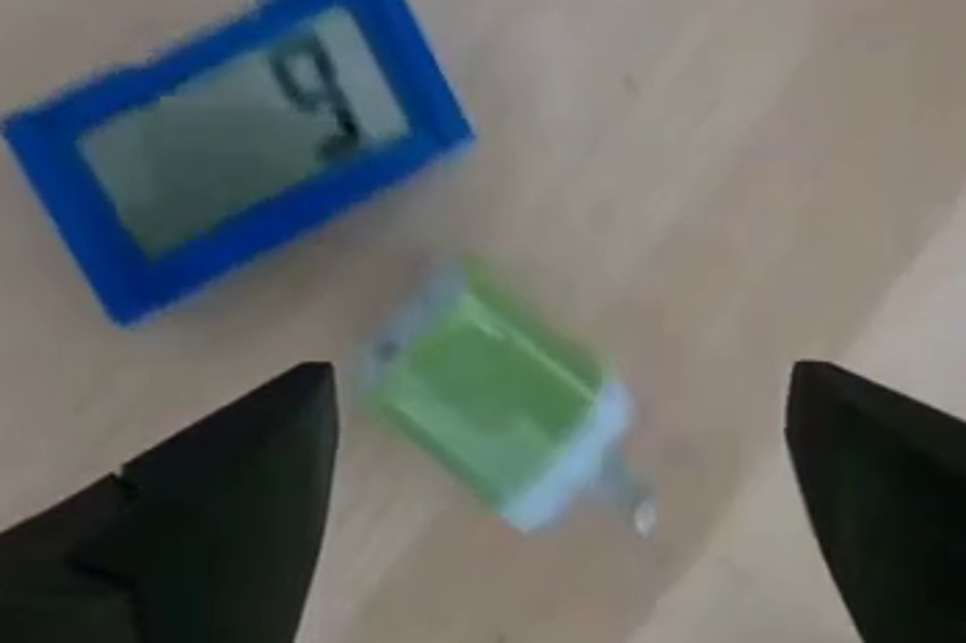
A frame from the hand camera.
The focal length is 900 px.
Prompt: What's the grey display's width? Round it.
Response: 3 cm

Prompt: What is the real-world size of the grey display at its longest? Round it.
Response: 6 cm

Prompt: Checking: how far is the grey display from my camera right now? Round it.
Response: 14 cm

